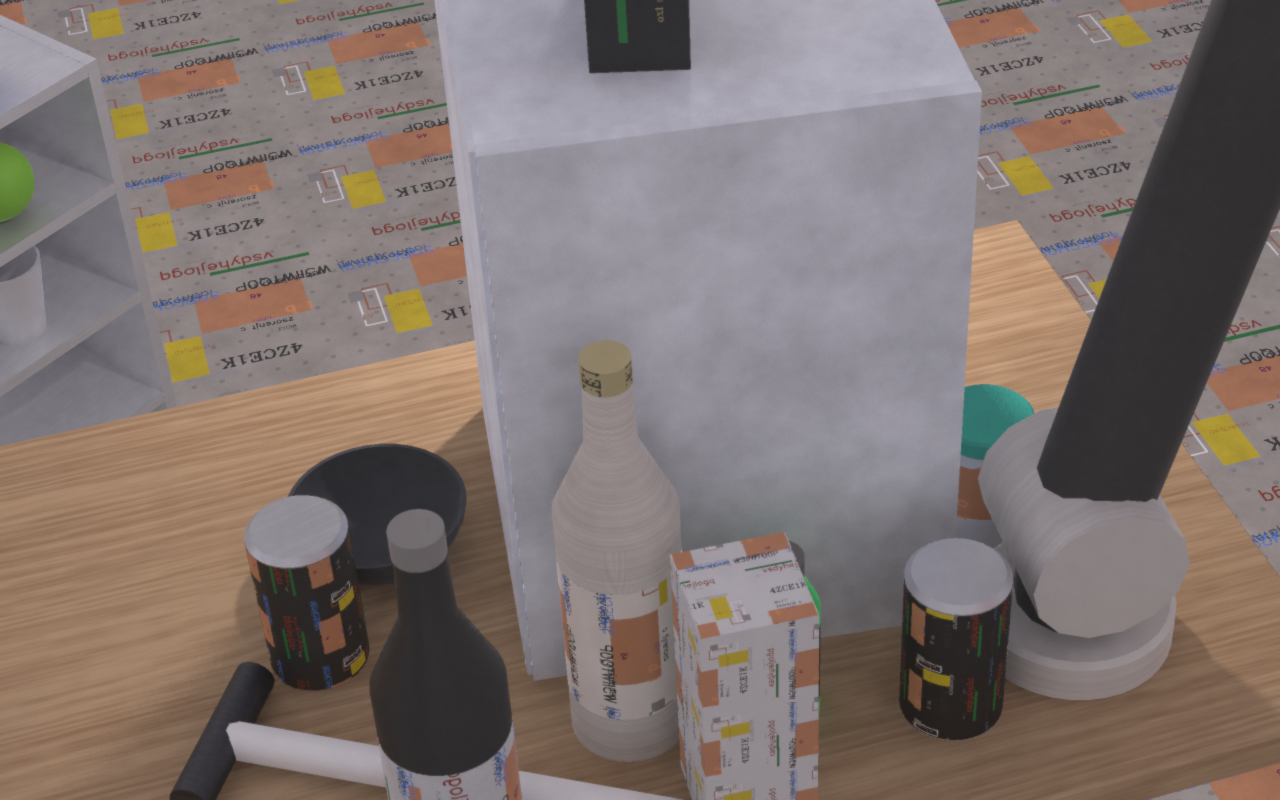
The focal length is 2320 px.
The can near (307, 592) sits 1.47 m from the camera.
The bottle near (617, 572) appears at a camera distance of 1.36 m.
The distance between the lens and the box near (746, 671) is 1.32 m.
Comparing the spot at (894, 504) and the spot at (1077, 335), the smaller distance from the camera belongs to the spot at (894, 504).
The scene depth at the spot at (406, 153) is 3.41 m.
The spot at (830, 103) lies at roughly 1.28 m from the camera.
The actual distance between the bottle near (617, 572) and the spot at (539, 539) is close to 0.10 m.
By my estimate, the spot at (1169, 501) is 1.63 m from the camera.
